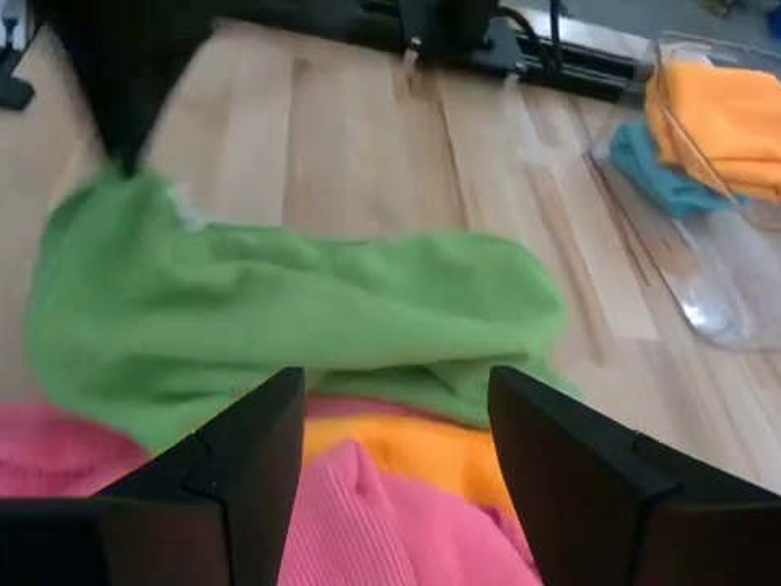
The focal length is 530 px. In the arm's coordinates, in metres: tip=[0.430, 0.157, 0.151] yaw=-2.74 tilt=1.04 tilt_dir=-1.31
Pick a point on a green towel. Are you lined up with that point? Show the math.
Green towel: pixel (176, 311)
Spot straight below the gripper: (335, 498)
Gap right in the image ≈ -0.067 m
Gap up in the image ≈ 0.084 m
Image right, in the arm's axes = (cos(yaw), sin(yaw)) = (cos(-2.74), sin(-2.74)) = (-0.920, -0.391)
Image up, in the arm's axes = (-sin(yaw), cos(yaw)) = (0.391, -0.920)
Move = gap right × image right + gap up × image up = -0.067 × (-0.920, -0.391) + 0.084 × (0.391, -0.920) = (0.094, -0.051) m
New position = tip + move = (0.430, 0.157) + (0.094, -0.051) = (0.524, 0.106) m
Length of the move = √(0.094² + (-0.051)²) = 0.107 m
Lined up (within 0.02 m)? 0.107 ≥ 0.02, so no
